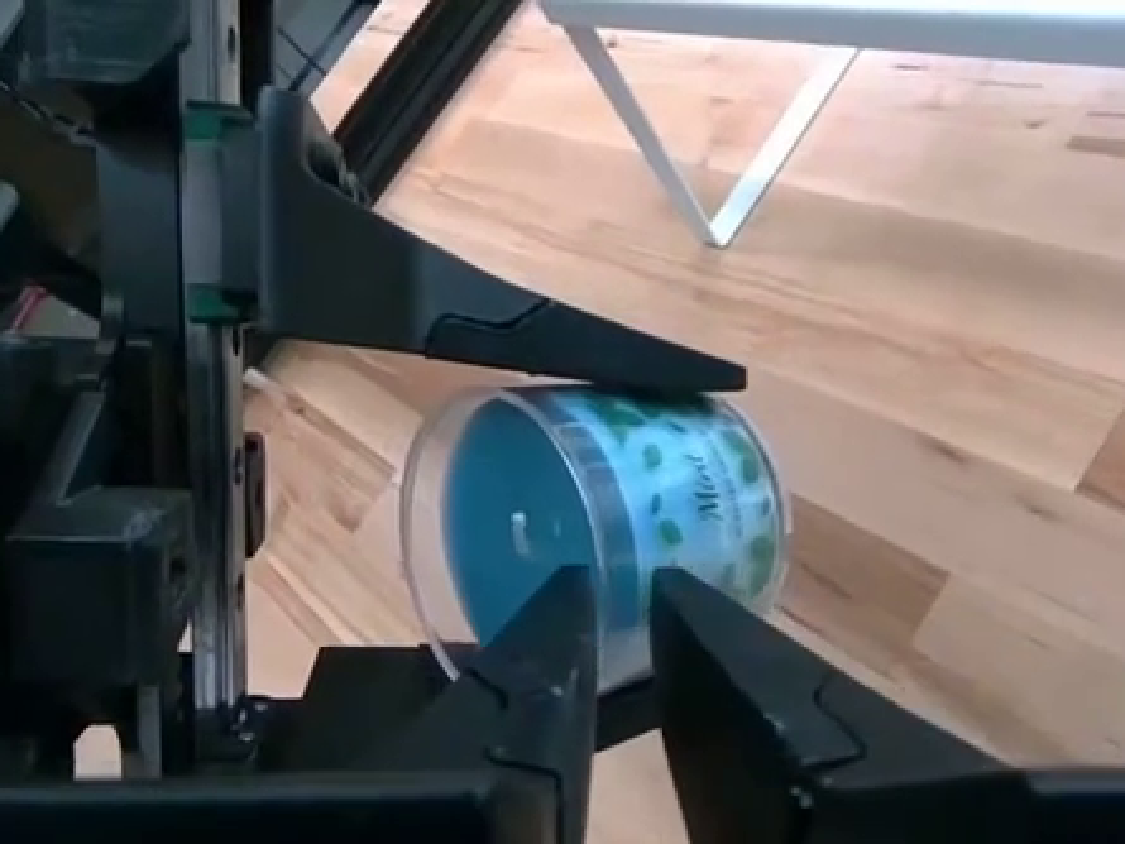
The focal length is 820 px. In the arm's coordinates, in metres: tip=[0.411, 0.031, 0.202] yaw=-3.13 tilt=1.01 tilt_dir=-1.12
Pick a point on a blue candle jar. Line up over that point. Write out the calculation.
Blue candle jar: at (567, 476)
Going straight down, the gripper lands at: (955, 785)
Gap right in the picture ≈ -0.004 m
Gap up in the picture ≈ 0.016 m
Picture right, in the arm's axes = (cos(yaw), sin(yaw)) = (cos(-3.13), sin(-3.13)) = (-1.000, -0.012)
Picture up, in the arm's axes = (-sin(yaw), cos(yaw)) = (0.012, -1.000)
Move = gap right × picture right + gap up × picture up = -0.004 × (-1.000, -0.012) + 0.016 × (0.012, -1.000) = (0.004, -0.016) m
Target = tip + move = (0.411, 0.031) + (0.004, -0.016) = (0.415, 0.015) m
Distance to move = √(0.004² + (-0.016)²) = 0.016 m
Lined up before moving (within 0.02 m)? 0.016 < 0.02, so yes
